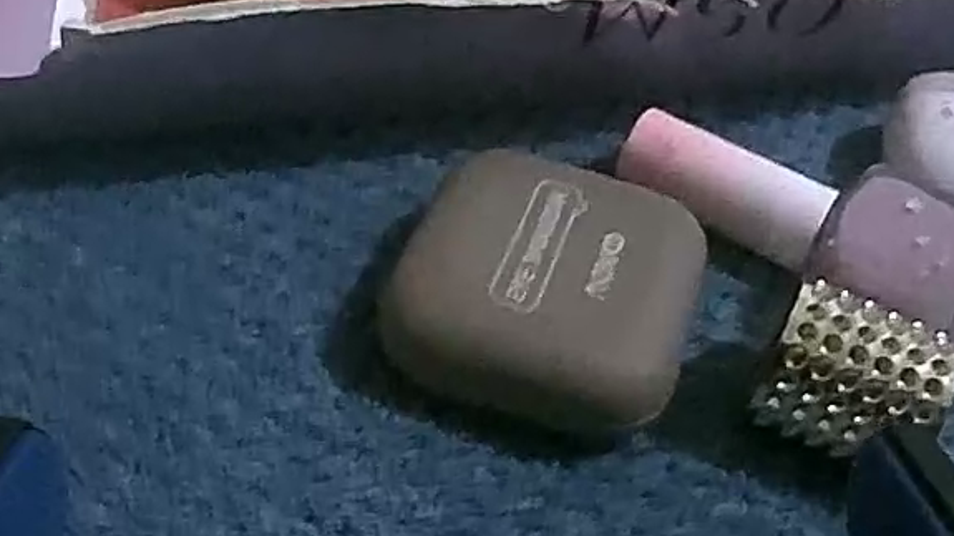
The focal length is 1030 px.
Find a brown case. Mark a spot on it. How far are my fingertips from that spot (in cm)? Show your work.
Where the fingertips would meet: at (448, 416), depth ~ 13.1 cm
Brown case: at (541, 292), depth ~ 15.8 cm
Forward = object depth - fingertip depth = 15.8 - 13.1 = 2.7 cm
Right of the fingertips ~ 1.4 cm
Down from the fingertips ~ -1.2 cm
Straight-line distance = sqrt(forward**2 + right**2 + down**2) = sqrt(2.7**2 + 1.4**2 + (-1.2)**2) = 3.3 cm
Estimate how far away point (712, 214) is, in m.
0.189
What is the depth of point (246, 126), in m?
0.207
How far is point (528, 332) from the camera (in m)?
0.152
